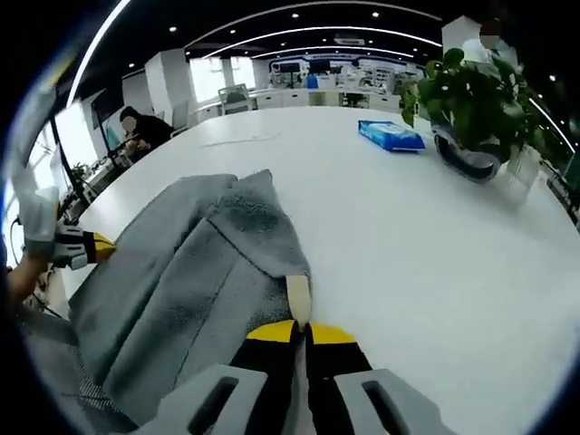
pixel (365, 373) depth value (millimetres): 54
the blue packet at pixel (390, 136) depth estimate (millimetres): 340
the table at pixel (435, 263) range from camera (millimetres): 154
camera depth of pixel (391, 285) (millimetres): 147
